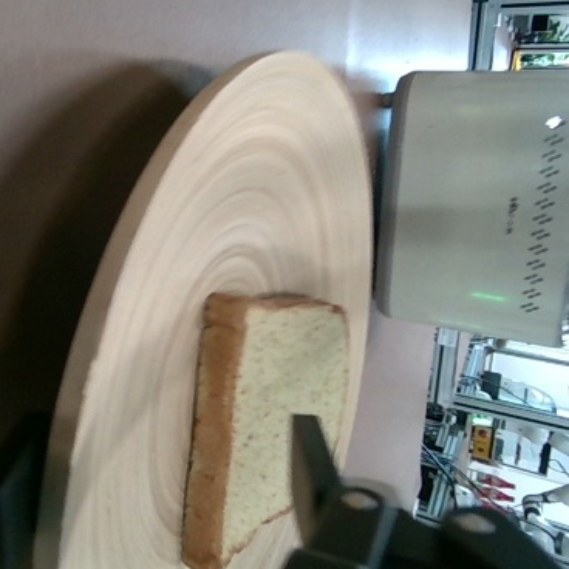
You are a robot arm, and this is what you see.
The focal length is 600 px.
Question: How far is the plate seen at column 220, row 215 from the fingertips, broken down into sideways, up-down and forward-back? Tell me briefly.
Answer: Estimate: 1.4 cm right, 6.5 cm up and 6.8 cm forward.

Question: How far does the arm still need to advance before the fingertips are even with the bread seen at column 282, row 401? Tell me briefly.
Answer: About 9.6 cm along the axis.

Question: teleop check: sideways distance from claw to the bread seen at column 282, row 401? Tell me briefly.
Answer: Just about 4.2 cm right.

